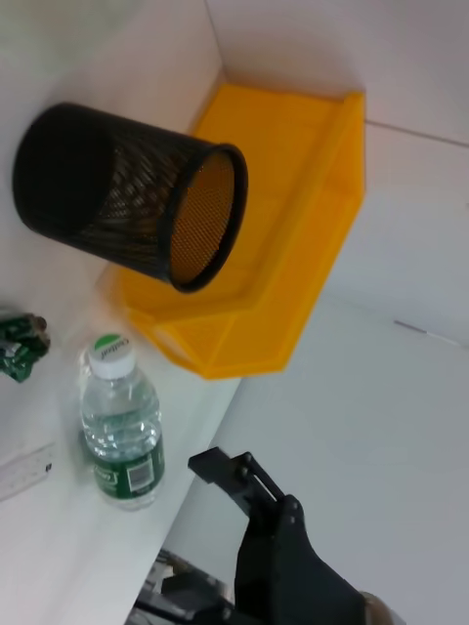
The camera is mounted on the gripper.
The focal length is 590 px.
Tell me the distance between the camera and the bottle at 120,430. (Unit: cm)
45.0 centimeters

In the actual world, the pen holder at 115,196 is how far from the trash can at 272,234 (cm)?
13.9 centimeters

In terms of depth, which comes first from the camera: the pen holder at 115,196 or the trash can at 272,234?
the pen holder

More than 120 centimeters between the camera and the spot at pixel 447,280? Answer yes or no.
no

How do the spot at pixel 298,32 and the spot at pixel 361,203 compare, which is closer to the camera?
the spot at pixel 298,32

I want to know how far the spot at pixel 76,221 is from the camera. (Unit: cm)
31.5 centimeters

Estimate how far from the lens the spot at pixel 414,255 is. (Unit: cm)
62.5 centimeters

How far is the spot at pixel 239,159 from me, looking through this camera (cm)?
32.2 centimeters

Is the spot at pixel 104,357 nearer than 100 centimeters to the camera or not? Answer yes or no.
yes

